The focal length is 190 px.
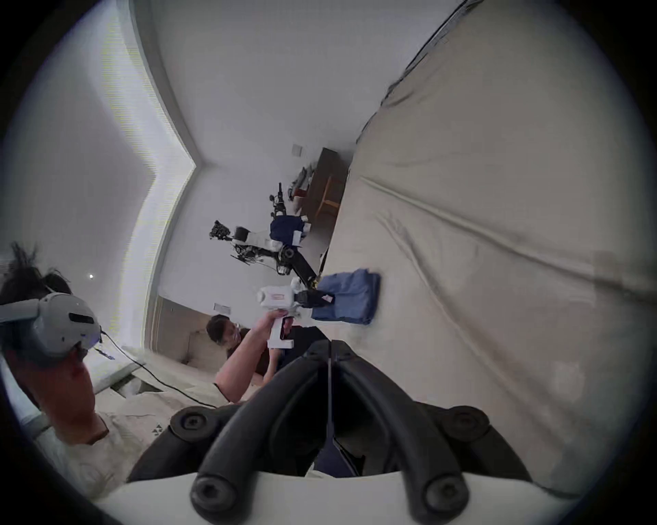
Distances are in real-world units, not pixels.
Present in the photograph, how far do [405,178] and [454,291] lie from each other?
1.308 feet

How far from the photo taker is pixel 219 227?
1712 mm

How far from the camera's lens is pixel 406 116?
0.607 m

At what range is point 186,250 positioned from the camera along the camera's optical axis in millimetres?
2092

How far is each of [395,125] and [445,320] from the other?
852mm

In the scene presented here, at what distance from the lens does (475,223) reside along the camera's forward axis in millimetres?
264

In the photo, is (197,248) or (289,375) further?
(197,248)

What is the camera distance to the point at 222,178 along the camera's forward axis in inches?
90.22

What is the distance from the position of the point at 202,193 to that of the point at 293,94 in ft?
6.123

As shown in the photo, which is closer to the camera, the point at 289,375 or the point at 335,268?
the point at 289,375

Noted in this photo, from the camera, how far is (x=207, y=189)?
2.229 meters

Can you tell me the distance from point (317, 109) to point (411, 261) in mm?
1492

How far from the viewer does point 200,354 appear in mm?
3221

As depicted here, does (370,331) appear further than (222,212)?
No

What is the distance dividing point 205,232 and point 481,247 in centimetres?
269.0

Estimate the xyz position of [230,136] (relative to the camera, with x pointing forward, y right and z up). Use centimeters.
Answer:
(166.6, -107.3, 138.9)

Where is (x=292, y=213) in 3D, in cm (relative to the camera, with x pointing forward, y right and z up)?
(226.0, -43.1, 59.1)

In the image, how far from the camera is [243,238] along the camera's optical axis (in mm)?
1539

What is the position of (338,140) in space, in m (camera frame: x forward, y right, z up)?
(1.547, 0.090, 1.119)

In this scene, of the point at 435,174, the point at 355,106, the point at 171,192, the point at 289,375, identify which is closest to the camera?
the point at 289,375

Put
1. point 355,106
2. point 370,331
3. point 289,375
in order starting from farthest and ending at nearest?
point 355,106 → point 370,331 → point 289,375

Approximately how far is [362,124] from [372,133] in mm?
370

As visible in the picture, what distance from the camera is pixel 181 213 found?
210.7 centimetres
